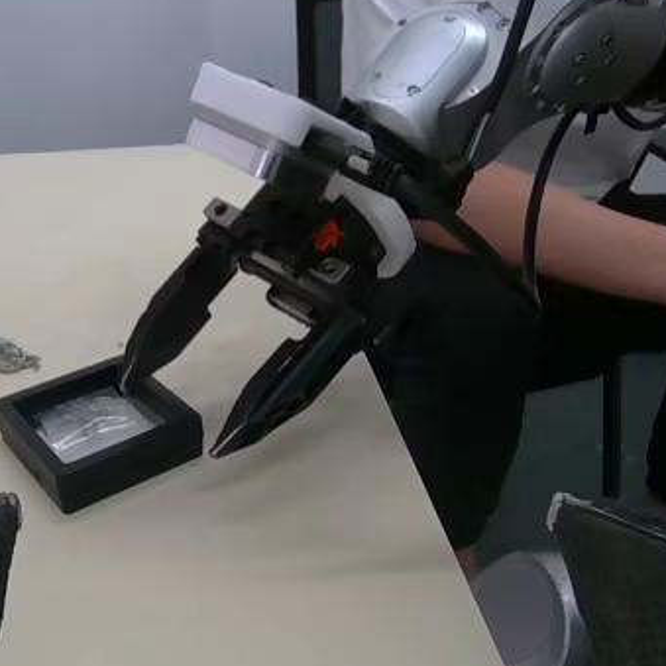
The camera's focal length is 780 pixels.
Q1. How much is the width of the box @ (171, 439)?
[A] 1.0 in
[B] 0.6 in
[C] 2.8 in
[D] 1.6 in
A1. C

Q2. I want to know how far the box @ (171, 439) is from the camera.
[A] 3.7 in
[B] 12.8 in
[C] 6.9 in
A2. B

